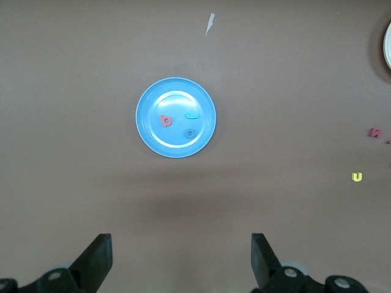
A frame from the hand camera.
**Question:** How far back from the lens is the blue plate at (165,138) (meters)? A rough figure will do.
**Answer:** 0.60 m

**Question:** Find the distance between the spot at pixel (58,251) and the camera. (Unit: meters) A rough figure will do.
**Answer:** 0.64 m

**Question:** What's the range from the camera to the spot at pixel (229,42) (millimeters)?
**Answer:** 585 mm

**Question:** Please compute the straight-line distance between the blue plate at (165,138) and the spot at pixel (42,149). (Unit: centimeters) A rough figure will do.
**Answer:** 32 cm

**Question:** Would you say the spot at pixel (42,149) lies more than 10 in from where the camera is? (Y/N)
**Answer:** Y

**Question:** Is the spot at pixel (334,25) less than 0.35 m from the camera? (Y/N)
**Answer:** N

